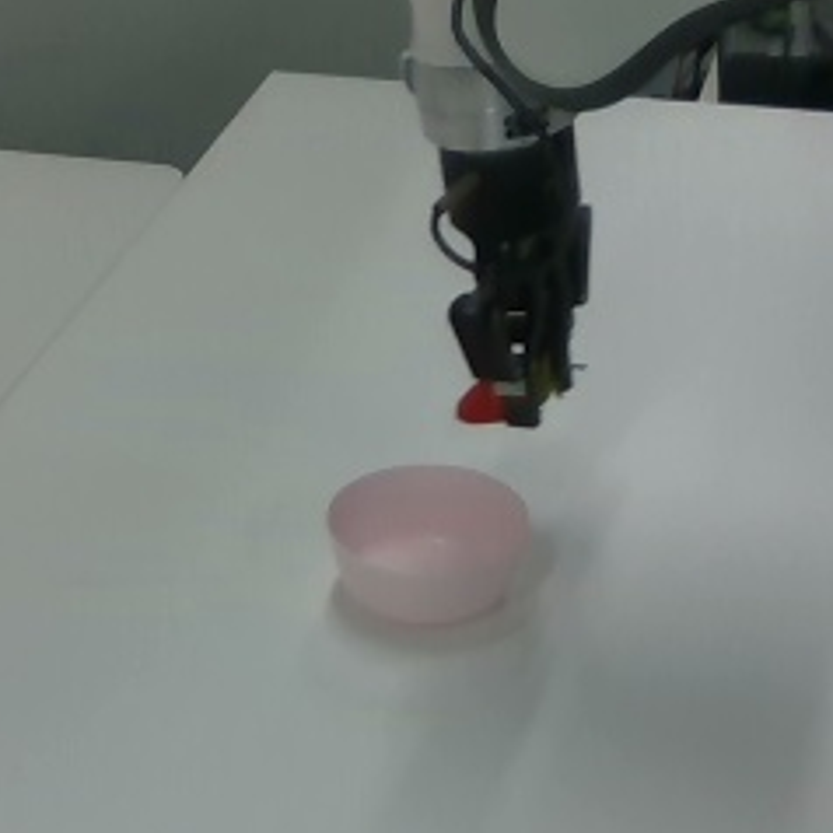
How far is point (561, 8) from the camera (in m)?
0.970
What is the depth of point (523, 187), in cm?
114.6
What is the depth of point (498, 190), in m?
1.149
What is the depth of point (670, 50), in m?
0.977
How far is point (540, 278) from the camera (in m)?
1.191
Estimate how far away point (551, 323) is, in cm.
125.1
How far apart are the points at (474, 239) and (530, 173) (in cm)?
5.0
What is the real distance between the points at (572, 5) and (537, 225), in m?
0.202
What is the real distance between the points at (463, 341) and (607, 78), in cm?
22.3
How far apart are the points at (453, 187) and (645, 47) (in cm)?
20.3
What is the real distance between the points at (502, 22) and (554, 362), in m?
0.307
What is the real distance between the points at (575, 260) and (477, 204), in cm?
11.4
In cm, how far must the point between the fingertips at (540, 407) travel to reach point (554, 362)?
2.8
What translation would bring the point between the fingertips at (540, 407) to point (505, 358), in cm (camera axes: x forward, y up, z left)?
-7.6, 1.9, 3.4
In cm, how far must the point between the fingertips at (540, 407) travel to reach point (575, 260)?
8.7
